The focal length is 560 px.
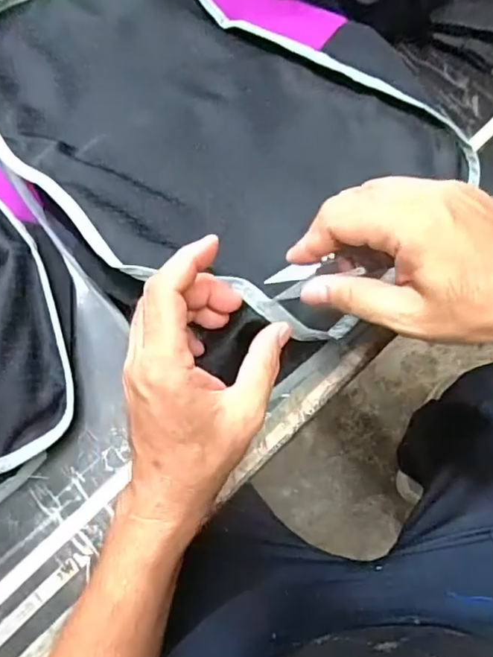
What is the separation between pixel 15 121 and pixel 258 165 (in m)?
0.204

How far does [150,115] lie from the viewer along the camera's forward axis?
50.4 cm

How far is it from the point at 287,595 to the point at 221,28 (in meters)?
0.516

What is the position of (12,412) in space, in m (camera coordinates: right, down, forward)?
(-0.184, 0.066, 0.434)

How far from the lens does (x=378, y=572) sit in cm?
50.0

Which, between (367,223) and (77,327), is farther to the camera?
(77,327)

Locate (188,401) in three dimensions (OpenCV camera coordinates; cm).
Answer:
(-3.2, 4.0, 30.7)

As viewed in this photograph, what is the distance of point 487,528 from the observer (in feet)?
1.735

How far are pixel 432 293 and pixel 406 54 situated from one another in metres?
0.397

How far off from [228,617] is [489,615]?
0.218 m

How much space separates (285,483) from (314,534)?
12.2cm

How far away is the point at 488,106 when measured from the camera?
57.8 centimetres

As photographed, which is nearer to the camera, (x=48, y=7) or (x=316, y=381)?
(x=316, y=381)

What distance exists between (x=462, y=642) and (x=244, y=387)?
234 millimetres

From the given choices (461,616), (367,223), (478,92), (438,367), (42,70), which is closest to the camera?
(367,223)

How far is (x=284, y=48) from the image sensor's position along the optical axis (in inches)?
20.73

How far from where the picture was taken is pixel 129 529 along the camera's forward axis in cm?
32.1

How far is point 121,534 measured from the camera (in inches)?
12.76

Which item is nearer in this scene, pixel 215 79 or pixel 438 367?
pixel 215 79

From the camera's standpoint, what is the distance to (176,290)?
314 millimetres

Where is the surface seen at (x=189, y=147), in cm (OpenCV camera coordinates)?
(-4.9, -15.6, 49.2)

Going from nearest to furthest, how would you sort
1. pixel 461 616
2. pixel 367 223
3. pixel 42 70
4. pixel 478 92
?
pixel 367 223, pixel 461 616, pixel 42 70, pixel 478 92

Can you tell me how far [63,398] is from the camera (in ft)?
1.500
